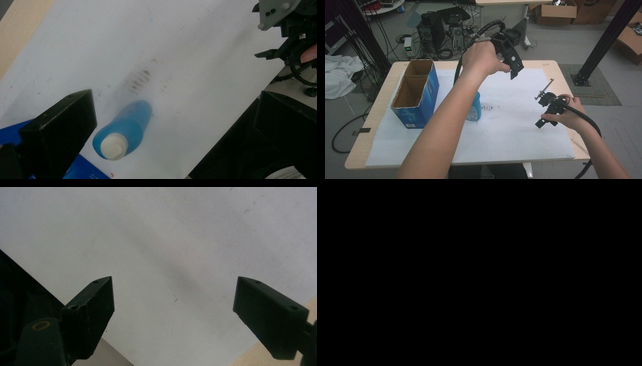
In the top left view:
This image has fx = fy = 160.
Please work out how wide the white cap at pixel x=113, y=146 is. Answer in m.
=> 0.033 metres wide.
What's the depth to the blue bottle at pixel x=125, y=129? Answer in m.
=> About 0.219 metres.
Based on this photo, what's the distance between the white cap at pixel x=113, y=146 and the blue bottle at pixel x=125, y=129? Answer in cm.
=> Somewhere around 3.0 centimetres.
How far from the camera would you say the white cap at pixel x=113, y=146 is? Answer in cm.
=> Maybe 19.4 centimetres.
